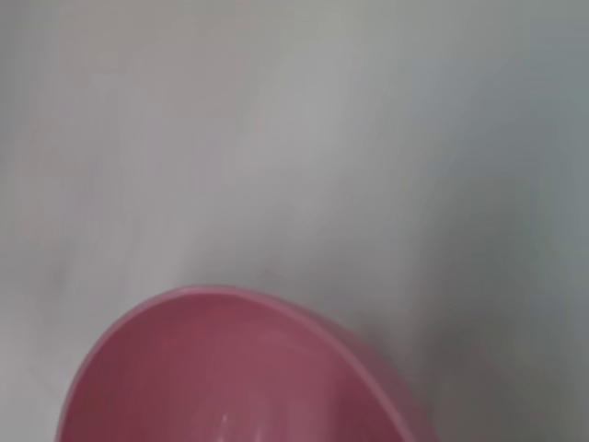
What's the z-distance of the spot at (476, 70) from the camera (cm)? Maybe 28.1 cm.
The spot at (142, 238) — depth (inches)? It's about 13.0 in away.
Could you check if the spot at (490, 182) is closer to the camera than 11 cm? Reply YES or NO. NO.
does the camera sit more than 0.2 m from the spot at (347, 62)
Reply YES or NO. YES.
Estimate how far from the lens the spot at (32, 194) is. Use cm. That's 37.1 cm.
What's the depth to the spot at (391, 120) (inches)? Roughly 11.5 in from the viewpoint.
